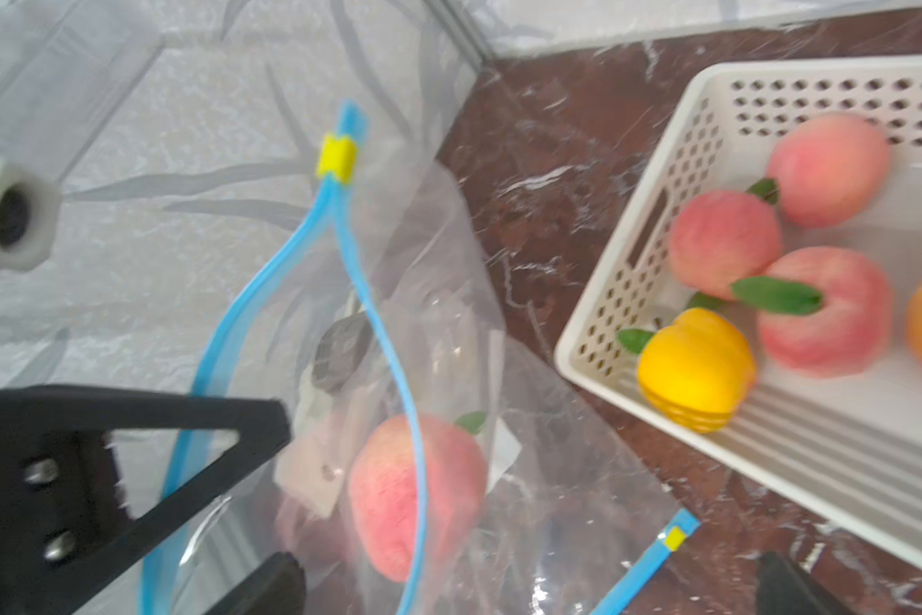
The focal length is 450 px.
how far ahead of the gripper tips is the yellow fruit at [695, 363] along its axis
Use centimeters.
approximately 18.4 cm
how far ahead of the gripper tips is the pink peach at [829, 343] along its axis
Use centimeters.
approximately 16.5 cm
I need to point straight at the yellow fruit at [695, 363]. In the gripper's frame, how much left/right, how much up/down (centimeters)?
right: 10.6 cm, down: 6.9 cm
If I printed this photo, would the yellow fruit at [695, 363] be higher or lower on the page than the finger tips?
higher
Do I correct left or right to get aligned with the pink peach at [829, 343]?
right
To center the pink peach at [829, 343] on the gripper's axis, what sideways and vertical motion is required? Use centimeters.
right: 17.4 cm, down: 4.4 cm
